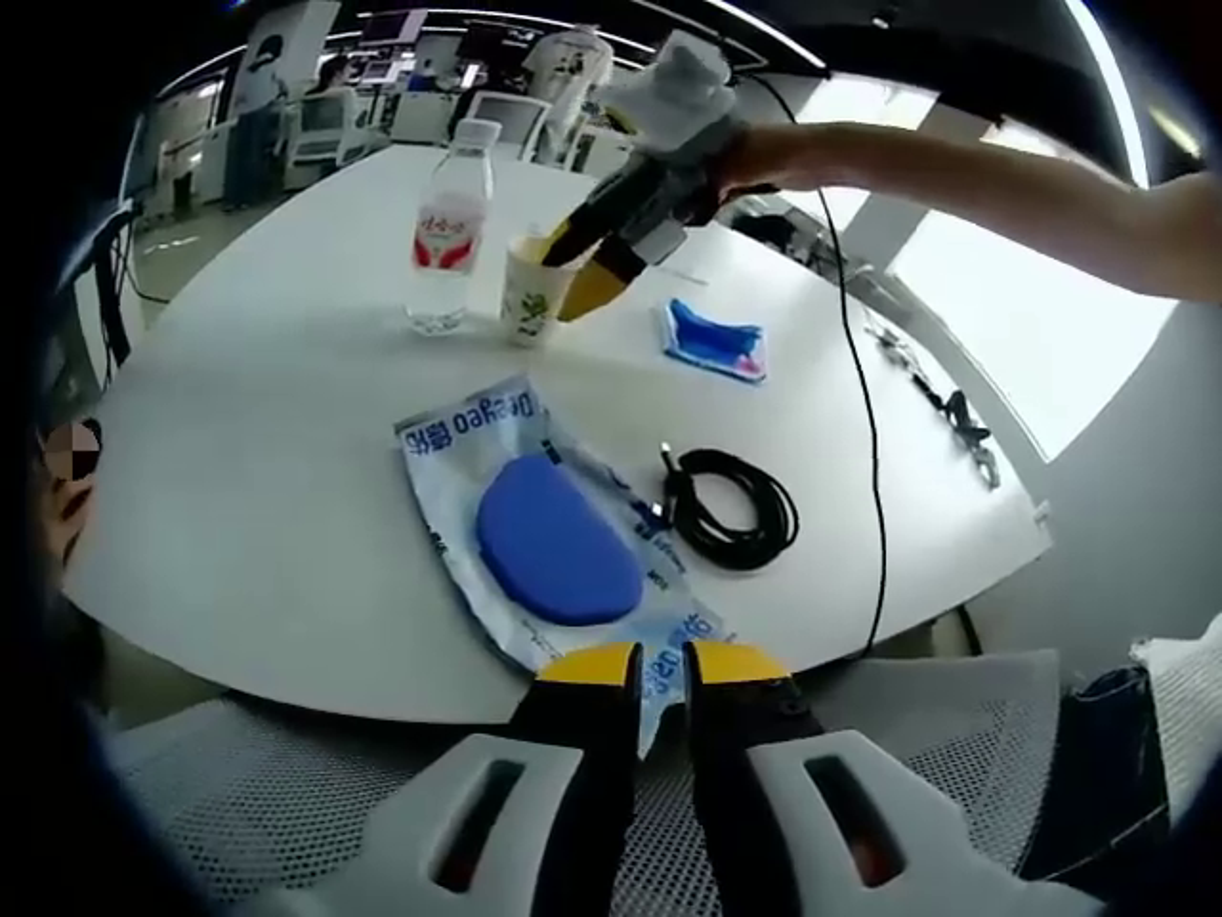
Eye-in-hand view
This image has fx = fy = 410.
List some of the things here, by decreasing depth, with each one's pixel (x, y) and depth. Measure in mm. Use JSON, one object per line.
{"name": "mesh office chair", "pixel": [596, 151], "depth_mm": 2311}
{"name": "blue tissue packet", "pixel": [692, 339], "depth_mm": 432}
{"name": "coiled black cable", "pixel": [778, 528], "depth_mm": 298}
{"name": "clear plastic bottle", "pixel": [447, 235], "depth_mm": 221}
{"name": "white plastic packaging bag", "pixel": [451, 453], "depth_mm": 218}
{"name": "blue oval case", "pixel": [541, 539], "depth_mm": 211}

